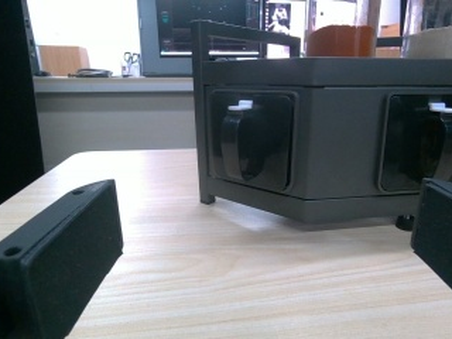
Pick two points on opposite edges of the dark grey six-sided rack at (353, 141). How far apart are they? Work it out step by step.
Real size ≈ 11.3 cm
Edges: (346, 220), (366, 58)
Apparent size = √((366 - 346)² + (220 - 58)²) = 163 px
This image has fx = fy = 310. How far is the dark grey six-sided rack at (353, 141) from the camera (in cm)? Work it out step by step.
Distance = focal length · real size / apparent size = 310 · 11.3 / 163 = 21.5 cm
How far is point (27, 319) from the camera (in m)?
0.057
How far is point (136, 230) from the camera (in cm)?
22.8
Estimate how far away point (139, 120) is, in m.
1.569
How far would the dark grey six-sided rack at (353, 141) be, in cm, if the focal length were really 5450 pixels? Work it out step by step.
Distance = focal length · real size / apparent size = 5450 · 11.3 / 163 = 377.8 cm
